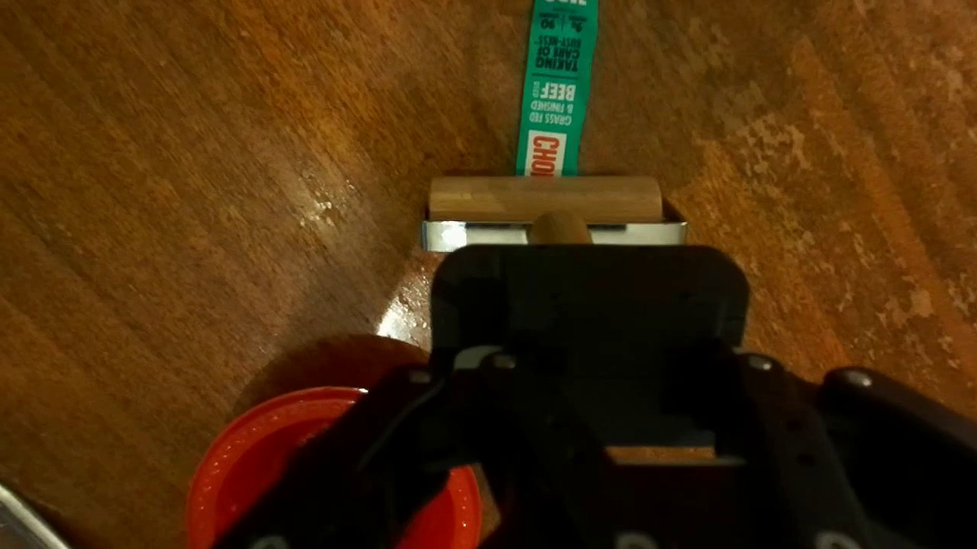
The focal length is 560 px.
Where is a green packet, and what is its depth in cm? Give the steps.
Location: (540, 146)
Opposite edges: (524, 83), (588, 90)
Size in the image = √((588 − 524)² + (90 − 83)²) = 64 px
Actual size ≈ 3.5 cm
Distance = focal length × actual size ÷ size in the image = 560 × 3.5 ÷ 64 = 30.6 cm
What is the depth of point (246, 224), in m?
0.303
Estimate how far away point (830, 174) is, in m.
0.332
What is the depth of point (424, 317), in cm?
32.4
